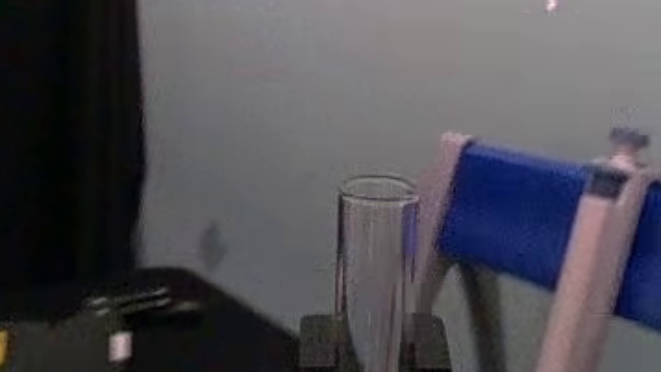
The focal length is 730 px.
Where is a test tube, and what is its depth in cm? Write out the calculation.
Pixel: (376, 206)
Edges: (338, 328), (405, 331)
Size in pixels = √((405 − 338)² + (331 − 328)²) = 67 px
Real size ≈ 1.3 cm
Distance from the camera = focal length × real size / size in pixels = 730 × 1.3 / 67 = 14.2 cm
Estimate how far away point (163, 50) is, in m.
0.998
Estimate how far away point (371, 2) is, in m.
0.667
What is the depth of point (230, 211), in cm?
88.5
